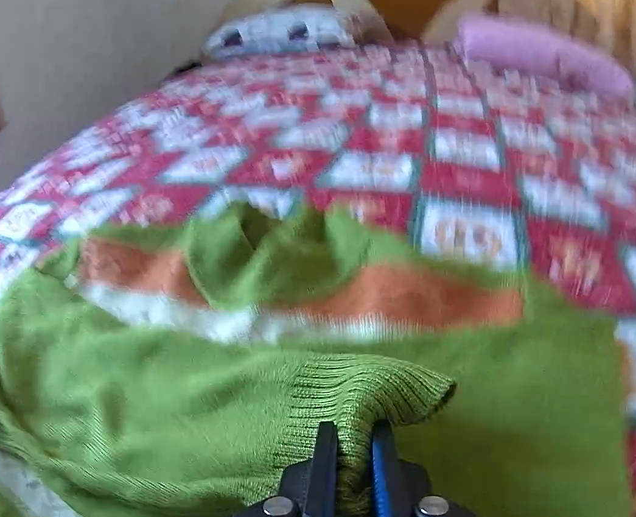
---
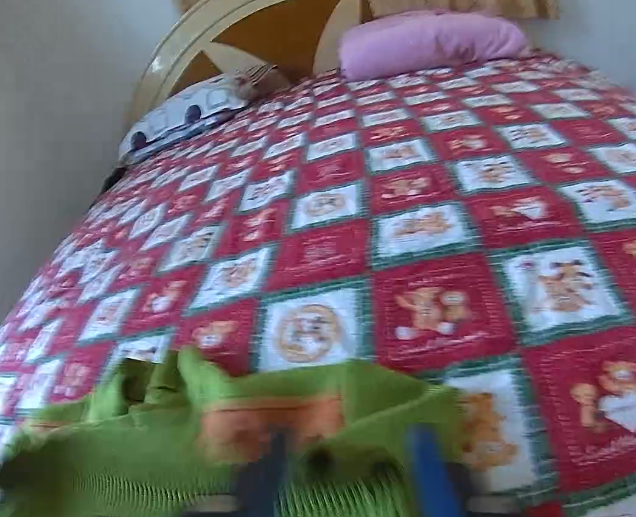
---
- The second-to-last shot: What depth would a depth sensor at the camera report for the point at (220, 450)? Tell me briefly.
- Depth: 0.136 metres.
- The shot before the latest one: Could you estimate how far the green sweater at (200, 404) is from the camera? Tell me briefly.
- Approximately 0.158 metres.
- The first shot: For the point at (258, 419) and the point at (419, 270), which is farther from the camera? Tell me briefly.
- The point at (419, 270) is more distant.
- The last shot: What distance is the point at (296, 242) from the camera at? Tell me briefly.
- Roughly 0.381 metres from the viewpoint.
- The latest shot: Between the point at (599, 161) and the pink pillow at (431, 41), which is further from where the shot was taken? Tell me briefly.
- the pink pillow at (431, 41)
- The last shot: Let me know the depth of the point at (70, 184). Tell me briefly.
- It's roughly 1.755 metres from the lens.
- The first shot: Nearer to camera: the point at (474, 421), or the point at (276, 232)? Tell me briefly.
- Looks like the point at (474, 421).
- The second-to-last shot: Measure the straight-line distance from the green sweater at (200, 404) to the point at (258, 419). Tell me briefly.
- I'd say 0.035 metres.
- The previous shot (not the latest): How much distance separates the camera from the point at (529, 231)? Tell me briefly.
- It's roughly 0.275 metres from the lens.
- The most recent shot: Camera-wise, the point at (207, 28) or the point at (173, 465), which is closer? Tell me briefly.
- The point at (173, 465).
